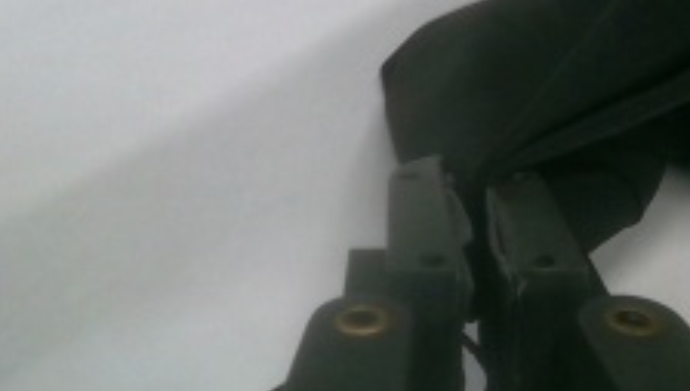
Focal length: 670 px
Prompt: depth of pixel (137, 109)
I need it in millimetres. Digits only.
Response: 207

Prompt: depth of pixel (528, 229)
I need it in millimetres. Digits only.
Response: 89

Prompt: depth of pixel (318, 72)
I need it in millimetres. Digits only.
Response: 232

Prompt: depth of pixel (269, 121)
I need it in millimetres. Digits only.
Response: 217

